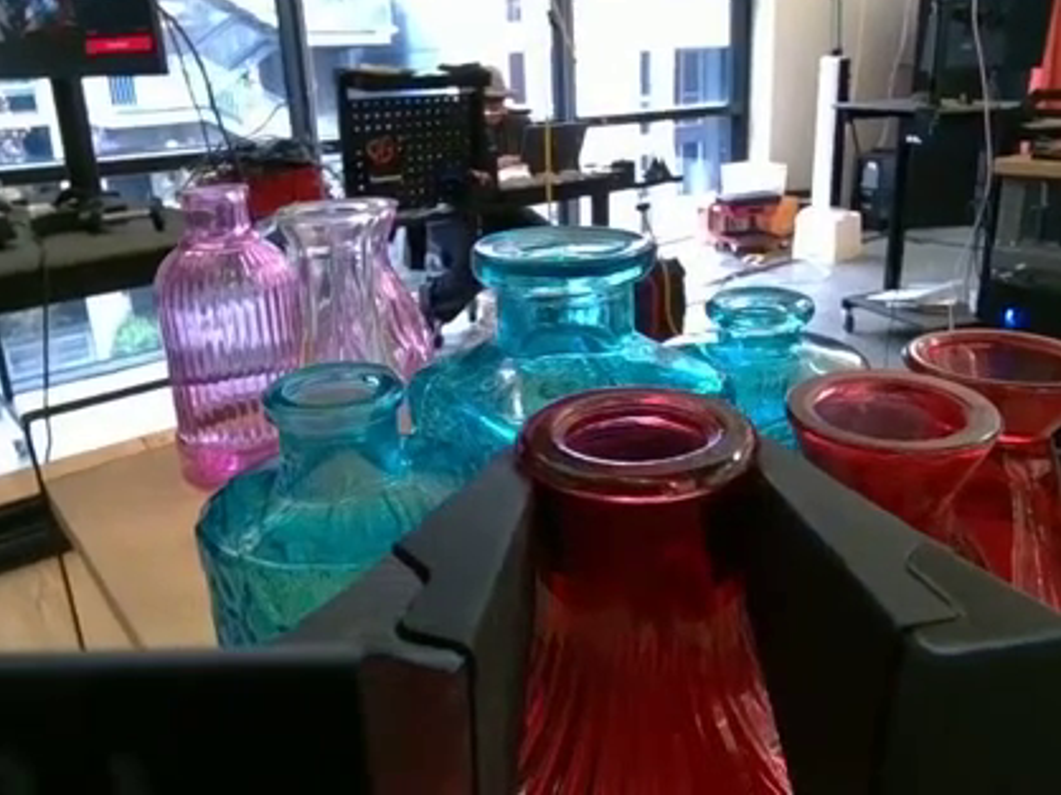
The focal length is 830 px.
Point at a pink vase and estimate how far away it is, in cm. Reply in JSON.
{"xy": [224, 283], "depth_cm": 34.8}
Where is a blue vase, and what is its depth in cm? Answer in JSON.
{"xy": [308, 516], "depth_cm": 16.8}
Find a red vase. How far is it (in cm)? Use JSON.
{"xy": [648, 697], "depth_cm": 9.6}
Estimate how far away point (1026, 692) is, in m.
0.050
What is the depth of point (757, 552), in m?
0.096
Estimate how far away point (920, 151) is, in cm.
360.6
